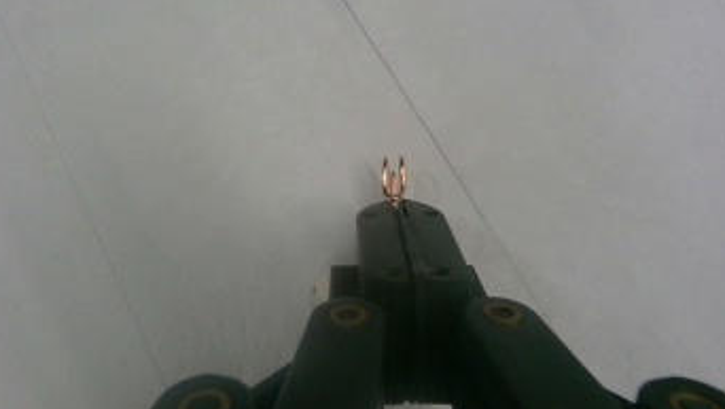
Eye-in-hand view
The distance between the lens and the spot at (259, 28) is 135 mm.
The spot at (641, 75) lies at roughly 134 mm from the camera.
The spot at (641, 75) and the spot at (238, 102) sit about 116 mm from each other.
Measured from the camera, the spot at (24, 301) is 117 mm away.
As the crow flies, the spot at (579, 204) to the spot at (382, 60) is 68 mm.
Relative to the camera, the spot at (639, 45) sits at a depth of 136 mm.
